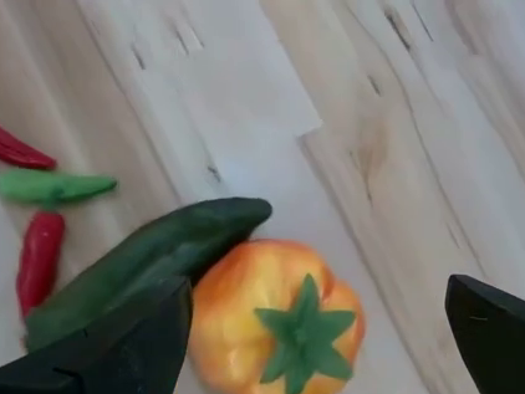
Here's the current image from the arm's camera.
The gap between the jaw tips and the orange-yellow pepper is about 5.6 cm.
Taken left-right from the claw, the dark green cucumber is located 8.0 cm left.
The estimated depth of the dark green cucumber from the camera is 18.5 cm.
